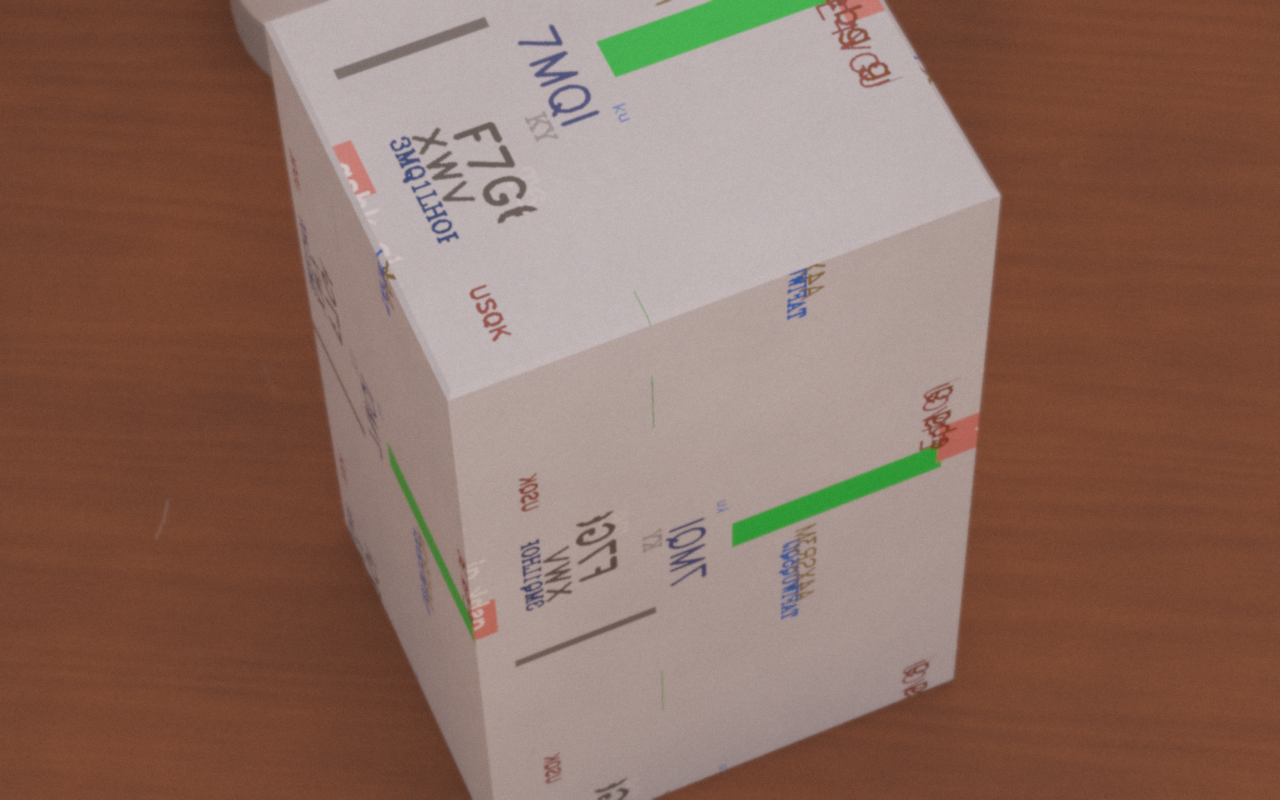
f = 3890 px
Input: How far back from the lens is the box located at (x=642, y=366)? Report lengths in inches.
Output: 19.7
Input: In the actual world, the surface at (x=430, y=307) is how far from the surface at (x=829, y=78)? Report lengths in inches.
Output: 2.5
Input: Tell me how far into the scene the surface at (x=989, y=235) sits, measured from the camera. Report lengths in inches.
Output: 20.1
